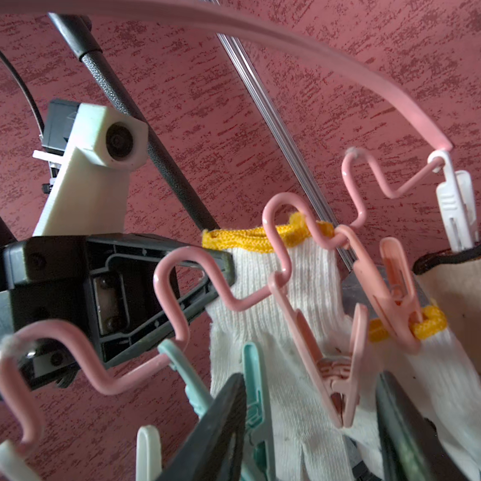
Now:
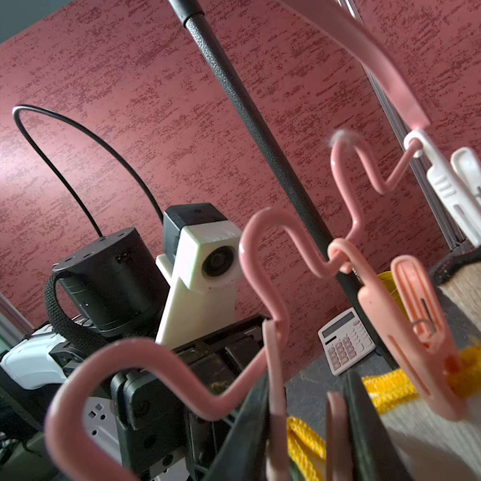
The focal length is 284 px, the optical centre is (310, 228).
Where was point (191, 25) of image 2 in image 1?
[88, 60]
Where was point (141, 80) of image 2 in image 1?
[3, 108]
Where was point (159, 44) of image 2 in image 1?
[30, 72]
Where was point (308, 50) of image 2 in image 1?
[207, 93]
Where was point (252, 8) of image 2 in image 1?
[146, 49]
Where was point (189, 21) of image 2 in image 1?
[86, 56]
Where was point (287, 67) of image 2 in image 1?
[186, 107]
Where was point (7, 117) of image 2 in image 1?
out of view
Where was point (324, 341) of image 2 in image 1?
hidden
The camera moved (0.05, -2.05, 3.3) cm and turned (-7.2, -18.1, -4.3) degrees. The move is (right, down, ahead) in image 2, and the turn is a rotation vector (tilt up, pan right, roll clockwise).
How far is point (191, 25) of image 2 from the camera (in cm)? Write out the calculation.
Same point in image 1: (88, 60)
Lens distortion: small, but non-square pixels can throw off triangulation
Depth: about 21.3 cm
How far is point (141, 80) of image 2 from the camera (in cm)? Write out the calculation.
Same point in image 1: (3, 108)
Lens distortion: small, but non-square pixels can throw off triangulation
Depth: about 63.3 cm
